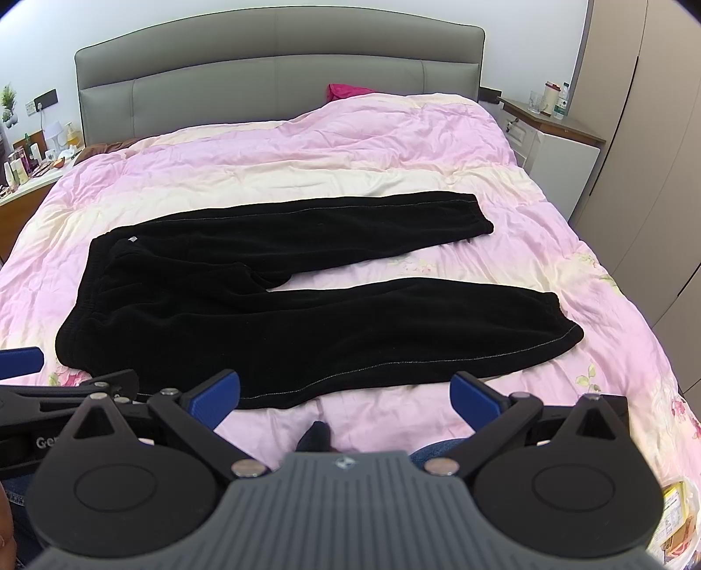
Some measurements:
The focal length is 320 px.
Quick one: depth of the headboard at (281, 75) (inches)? about 46.0in
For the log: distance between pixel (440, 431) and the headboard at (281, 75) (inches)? about 57.0in
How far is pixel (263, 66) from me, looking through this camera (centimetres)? about 113.2cm
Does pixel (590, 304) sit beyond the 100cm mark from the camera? no
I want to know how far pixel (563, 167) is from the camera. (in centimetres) about 146.0cm
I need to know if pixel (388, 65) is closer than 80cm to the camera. no
